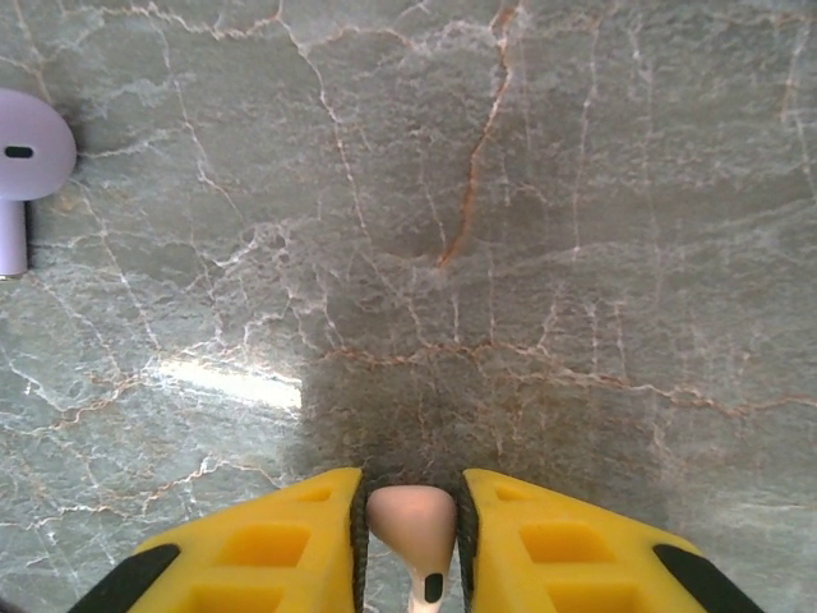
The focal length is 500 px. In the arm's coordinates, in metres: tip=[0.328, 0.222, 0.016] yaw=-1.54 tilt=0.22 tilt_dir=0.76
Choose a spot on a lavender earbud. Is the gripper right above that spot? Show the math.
Lavender earbud: at (26, 158)
Spot straight below the gripper: (415, 490)
Error right in the image ≈ -0.055 m
Error up in the image ≈ 0.060 m
Image right, in the arm's axes = (cos(yaw), sin(yaw)) = (cos(-1.54), sin(-1.54)) = (0.031, -1.000)
Image up, in the arm's axes = (-sin(yaw), cos(yaw)) = (1.000, 0.031)
Move = error right * image right + error up * image up = -0.055 * (0.031, -1.000) + 0.060 * (1.000, 0.031) = (0.058, 0.057) m
New position = tip + move = (0.328, 0.222) + (0.058, 0.057) = (0.386, 0.279) m
Distance to move = sqrt(0.058^2 + 0.057^2) = 0.081 m
Lined up (within 0.02 m)? 0.081 >= 0.02, so no
